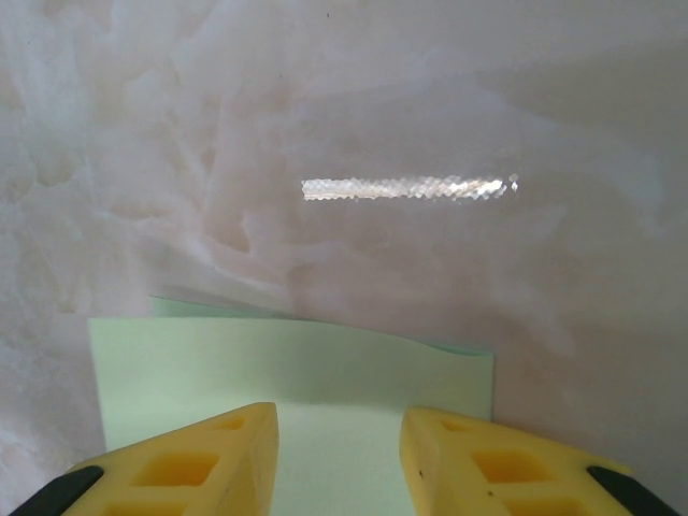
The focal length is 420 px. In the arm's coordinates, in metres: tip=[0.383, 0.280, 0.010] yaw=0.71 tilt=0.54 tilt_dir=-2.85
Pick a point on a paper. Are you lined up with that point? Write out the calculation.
Paper: pixel (342, 384)
Spot straight below the gripper: (351, 417)
Error right in the image ≈ -0.002 m
Error up in the image ≈ 0.007 m
Image right, in the arm's axes = (cos(yaw), sin(yaw)) = (cos(0.71), sin(0.71)) = (0.758, 0.652)
Image up, in the arm's axes = (-sin(yaw), cos(yaw)) = (-0.652, 0.758)
Move = error right × image right + error up × image up = -0.002 × (0.758, 0.652) + 0.007 × (-0.652, 0.758) = (-0.006, 0.004) m
New position = tip + move = (0.383, 0.280) + (-0.006, 0.004) = (0.377, 0.284) m
Length of the move = √((-0.006)² + 0.004²) = 0.007 m
Lined up (within 0.02 m)? 0.007 < 0.02, so yes
